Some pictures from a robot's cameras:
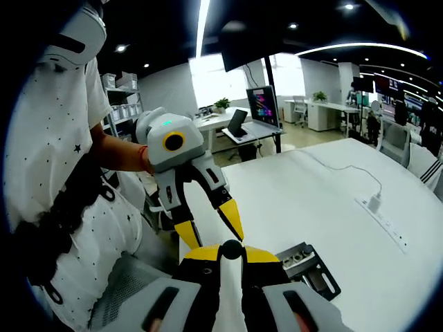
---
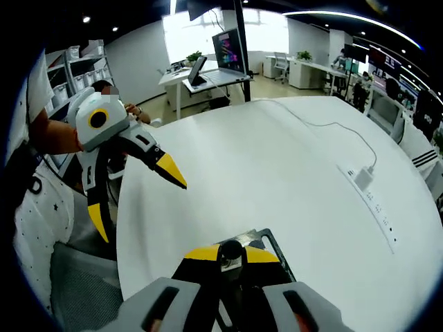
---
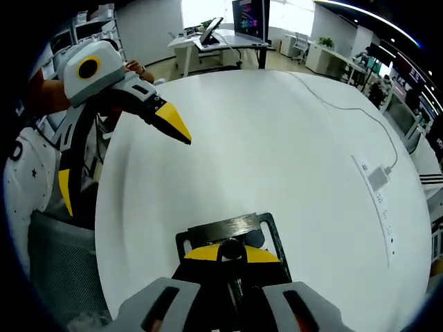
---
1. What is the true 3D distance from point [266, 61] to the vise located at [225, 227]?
351.3 cm.
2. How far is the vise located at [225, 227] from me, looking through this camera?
15.3 cm.
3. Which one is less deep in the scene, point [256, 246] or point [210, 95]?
Point [256, 246].
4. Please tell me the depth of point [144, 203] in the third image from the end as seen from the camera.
78.0 cm.
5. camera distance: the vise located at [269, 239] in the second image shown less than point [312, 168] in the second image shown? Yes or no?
Yes.
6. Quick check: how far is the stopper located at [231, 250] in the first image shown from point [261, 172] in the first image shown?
52.7 cm.
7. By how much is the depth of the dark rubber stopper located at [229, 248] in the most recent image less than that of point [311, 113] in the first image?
294.4 cm.
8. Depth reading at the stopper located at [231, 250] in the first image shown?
11.4 cm.
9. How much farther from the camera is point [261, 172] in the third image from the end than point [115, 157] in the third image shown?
35.8 cm.
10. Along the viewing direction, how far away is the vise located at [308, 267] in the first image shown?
21.0 cm.
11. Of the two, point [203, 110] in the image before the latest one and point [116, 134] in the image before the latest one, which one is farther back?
Point [203, 110] in the image before the latest one.
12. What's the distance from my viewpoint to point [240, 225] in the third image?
15.4 cm.
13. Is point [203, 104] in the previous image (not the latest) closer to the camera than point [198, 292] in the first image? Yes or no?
No.
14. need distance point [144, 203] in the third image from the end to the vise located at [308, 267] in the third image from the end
87.5 cm.
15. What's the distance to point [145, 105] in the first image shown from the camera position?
349.0 cm.
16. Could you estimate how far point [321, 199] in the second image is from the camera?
26.2 cm.
